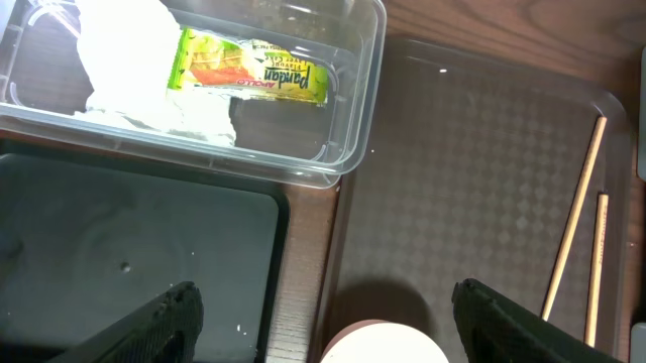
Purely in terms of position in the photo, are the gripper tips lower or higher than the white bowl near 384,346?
higher

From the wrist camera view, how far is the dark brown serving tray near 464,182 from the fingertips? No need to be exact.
around 28 centimeters

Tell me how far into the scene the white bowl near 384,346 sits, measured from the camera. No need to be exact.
around 27 centimeters

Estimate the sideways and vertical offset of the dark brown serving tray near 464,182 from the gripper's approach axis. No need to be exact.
right 14 centimeters, down 7 centimeters

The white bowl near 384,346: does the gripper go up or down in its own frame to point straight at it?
down

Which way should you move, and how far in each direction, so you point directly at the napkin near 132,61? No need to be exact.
left 16 centimeters, up 4 centimeters

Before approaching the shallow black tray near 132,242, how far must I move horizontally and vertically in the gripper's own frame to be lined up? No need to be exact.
left 17 centimeters, down 10 centimeters

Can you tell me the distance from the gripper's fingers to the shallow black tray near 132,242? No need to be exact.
around 26 centimeters

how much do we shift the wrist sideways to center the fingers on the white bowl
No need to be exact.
right 5 centimeters

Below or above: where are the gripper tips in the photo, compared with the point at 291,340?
above

